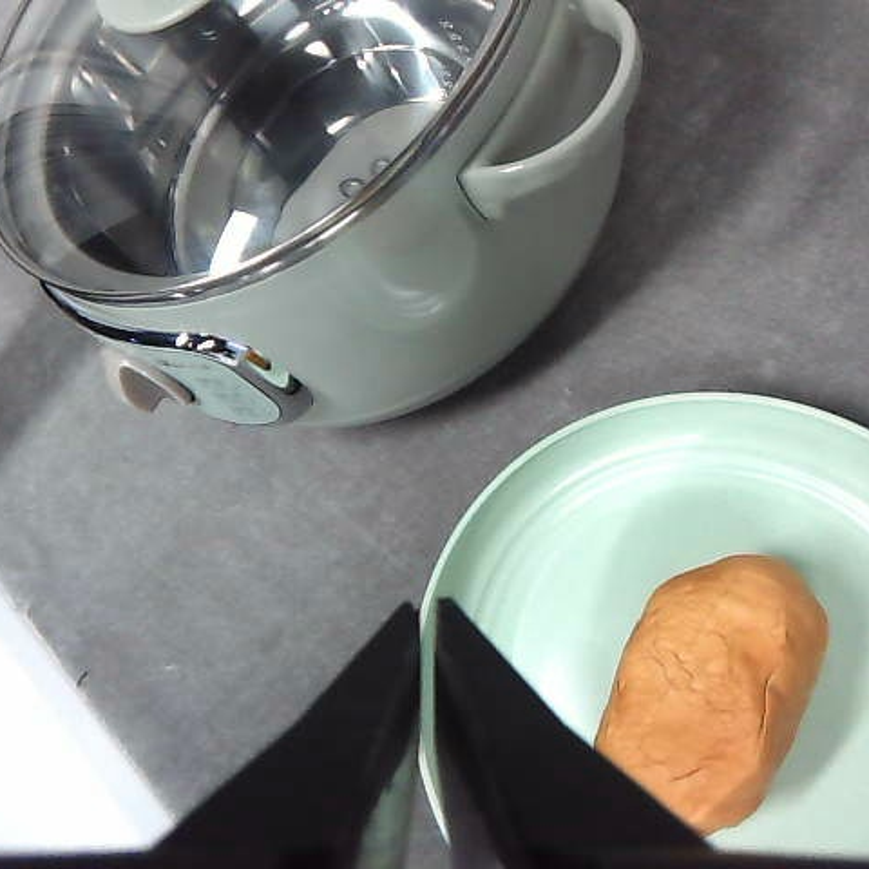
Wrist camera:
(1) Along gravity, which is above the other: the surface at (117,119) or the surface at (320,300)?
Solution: the surface at (320,300)
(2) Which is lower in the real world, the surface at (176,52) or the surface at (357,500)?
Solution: the surface at (357,500)
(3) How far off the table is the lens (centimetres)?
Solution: ~31.5 cm
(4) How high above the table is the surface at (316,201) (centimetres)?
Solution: ~2.1 cm
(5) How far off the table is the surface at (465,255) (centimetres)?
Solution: ~9.2 cm
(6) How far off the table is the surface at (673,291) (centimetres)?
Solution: ~0.0 cm
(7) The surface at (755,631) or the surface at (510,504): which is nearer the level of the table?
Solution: the surface at (510,504)
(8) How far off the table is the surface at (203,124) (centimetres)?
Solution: ~5.6 cm
